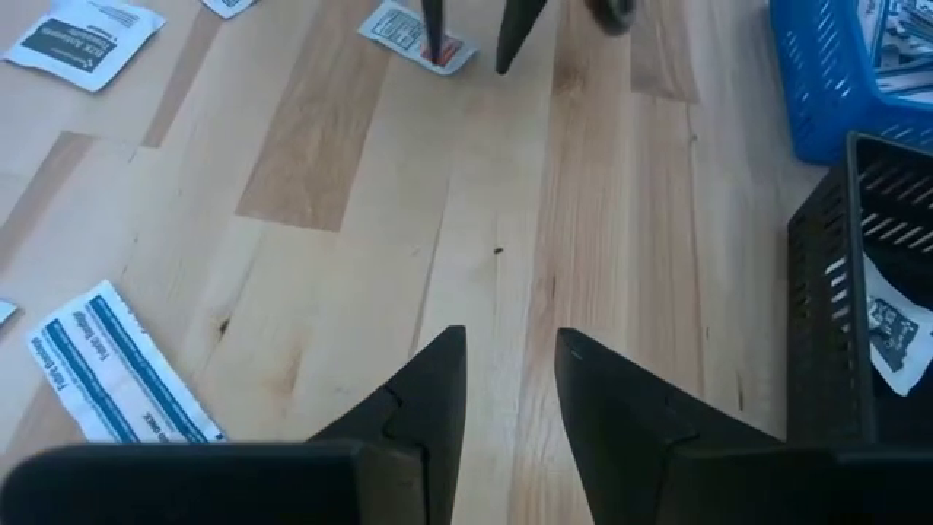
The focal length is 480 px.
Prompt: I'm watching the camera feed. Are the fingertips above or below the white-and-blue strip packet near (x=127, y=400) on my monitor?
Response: Above.

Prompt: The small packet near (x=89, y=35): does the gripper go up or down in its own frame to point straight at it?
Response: up

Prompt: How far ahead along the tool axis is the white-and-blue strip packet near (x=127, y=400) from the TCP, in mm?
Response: 48

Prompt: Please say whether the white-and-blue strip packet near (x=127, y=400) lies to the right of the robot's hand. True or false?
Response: False.

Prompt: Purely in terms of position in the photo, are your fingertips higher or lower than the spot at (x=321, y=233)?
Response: Lower.

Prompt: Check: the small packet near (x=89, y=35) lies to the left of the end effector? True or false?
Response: True.

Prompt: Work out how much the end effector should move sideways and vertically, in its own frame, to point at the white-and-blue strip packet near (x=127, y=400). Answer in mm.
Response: left: 135, then down: 51

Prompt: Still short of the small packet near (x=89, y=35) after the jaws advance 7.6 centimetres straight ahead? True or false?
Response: True.

